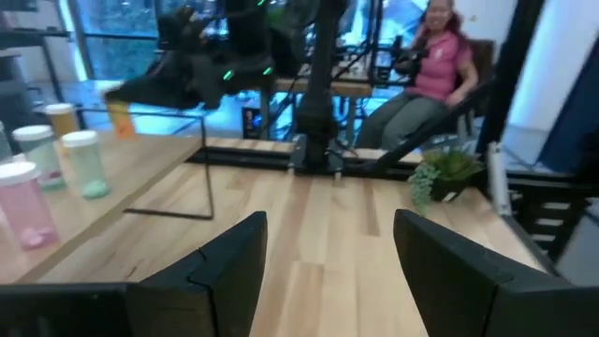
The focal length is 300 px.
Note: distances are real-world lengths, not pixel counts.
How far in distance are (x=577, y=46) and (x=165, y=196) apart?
3.939 m

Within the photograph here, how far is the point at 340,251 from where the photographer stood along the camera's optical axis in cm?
46.8

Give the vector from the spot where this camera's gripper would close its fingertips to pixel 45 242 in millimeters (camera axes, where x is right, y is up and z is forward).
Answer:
(-211, -37, 124)

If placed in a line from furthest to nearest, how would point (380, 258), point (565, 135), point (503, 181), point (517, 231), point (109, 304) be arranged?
point (565, 135) → point (503, 181) → point (517, 231) → point (380, 258) → point (109, 304)

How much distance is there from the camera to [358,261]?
17.61 inches

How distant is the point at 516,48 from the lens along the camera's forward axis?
55.1 centimetres

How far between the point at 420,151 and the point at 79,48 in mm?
4697

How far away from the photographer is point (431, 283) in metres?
0.081

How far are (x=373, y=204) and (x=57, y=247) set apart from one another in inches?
19.41

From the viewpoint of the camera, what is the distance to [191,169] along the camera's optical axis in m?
0.707

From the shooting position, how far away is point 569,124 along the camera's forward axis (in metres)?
2.626

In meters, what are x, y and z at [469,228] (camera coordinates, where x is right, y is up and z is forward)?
(0.295, -0.102, 0.533)

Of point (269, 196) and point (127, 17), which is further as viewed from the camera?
point (127, 17)

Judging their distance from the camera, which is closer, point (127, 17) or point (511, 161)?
point (511, 161)

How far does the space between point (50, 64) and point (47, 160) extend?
4.427m

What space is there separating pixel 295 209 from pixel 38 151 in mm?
382

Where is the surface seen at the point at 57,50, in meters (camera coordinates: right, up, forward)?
(-2.954, 1.463, 3.614)

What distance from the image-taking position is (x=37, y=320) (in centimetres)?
3.7

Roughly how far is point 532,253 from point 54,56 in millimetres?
4801

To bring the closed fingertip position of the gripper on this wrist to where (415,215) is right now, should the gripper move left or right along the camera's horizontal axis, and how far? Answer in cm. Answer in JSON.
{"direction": "right", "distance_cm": 2.7}

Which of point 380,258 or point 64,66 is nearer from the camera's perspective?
point 380,258

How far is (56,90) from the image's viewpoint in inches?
143.40

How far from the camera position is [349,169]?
70.6cm

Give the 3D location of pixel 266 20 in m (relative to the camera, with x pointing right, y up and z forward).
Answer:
(-0.046, 0.190, 0.380)

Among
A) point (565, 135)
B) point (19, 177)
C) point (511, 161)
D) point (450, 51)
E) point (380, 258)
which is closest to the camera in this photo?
point (19, 177)

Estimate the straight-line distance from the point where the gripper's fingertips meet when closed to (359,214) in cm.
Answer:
46.9

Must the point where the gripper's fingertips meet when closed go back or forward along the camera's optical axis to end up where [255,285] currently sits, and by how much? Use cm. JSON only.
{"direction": "back", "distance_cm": 2.0}
